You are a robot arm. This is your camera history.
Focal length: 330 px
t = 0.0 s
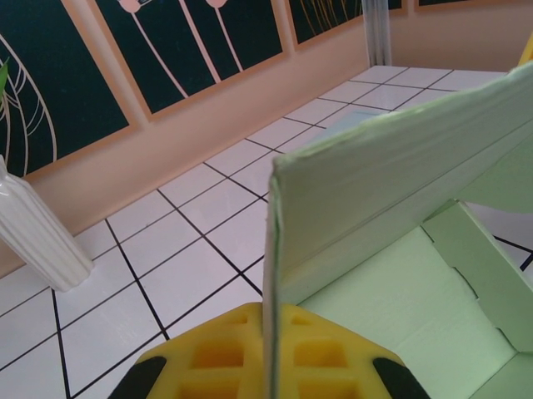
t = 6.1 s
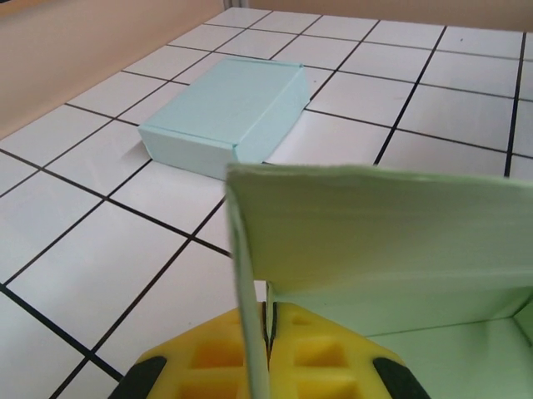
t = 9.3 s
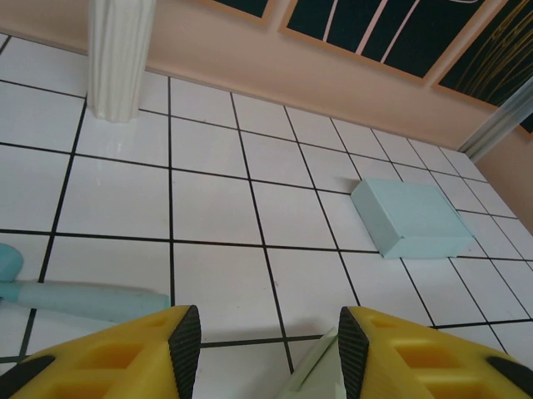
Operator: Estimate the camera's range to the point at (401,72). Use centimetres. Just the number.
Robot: 62.2
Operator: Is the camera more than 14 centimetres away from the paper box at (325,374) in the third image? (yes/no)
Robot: Yes
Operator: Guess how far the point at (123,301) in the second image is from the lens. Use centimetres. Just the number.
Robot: 22.1
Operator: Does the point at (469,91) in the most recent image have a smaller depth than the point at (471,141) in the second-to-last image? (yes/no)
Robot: No
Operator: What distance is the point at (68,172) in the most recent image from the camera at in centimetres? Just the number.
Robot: 32.3
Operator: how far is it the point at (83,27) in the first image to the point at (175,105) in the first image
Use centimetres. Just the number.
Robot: 17.9
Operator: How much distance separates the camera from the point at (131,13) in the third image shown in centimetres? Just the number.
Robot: 30.6
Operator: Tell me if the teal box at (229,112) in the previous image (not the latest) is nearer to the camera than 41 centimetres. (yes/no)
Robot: Yes
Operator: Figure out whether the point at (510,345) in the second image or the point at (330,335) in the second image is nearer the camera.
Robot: point at (330,335) in the second image
